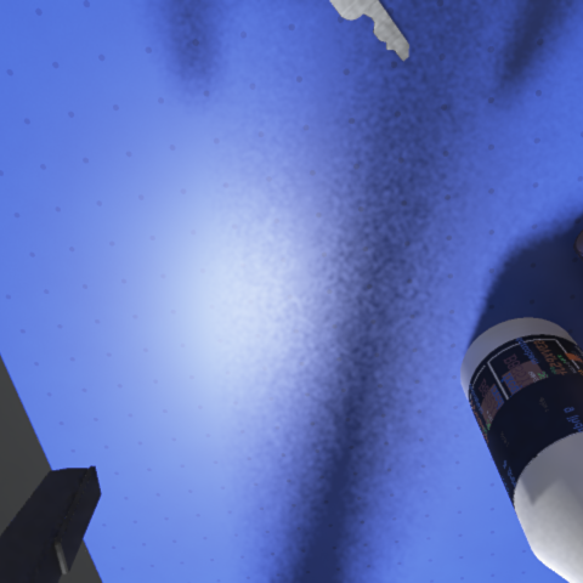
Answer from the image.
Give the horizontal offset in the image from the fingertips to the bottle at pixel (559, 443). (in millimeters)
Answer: Right: 74 mm
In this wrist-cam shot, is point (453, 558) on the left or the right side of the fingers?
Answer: Right
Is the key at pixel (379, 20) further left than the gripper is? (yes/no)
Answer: No
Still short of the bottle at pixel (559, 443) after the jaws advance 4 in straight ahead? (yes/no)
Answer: No
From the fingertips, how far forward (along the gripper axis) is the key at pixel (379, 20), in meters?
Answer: Roughly 0.127 m
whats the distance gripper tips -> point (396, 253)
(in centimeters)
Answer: Roughly 13.1 cm
